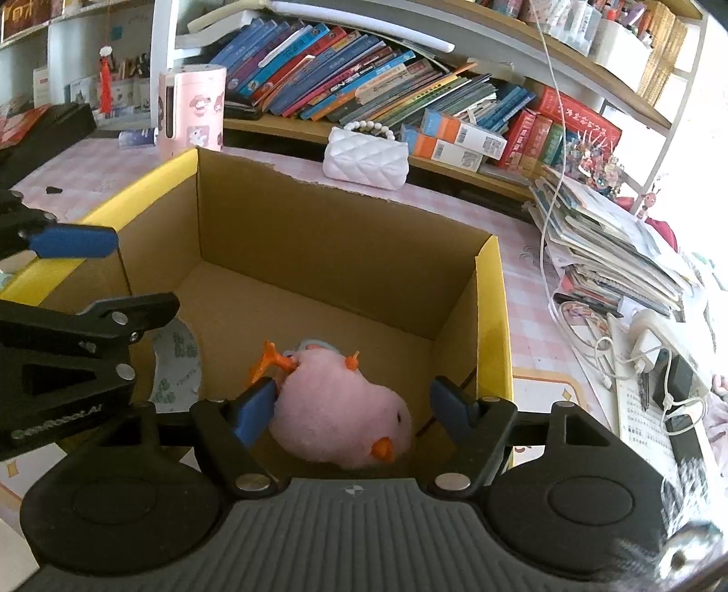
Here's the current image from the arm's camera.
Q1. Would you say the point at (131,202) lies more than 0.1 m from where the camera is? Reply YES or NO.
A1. YES

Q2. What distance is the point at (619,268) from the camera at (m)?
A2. 0.363

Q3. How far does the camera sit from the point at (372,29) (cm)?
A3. 42.7

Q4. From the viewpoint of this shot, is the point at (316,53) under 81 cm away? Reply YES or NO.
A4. YES

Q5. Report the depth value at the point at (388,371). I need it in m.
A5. 0.265

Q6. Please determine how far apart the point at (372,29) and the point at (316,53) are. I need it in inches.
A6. 4.2

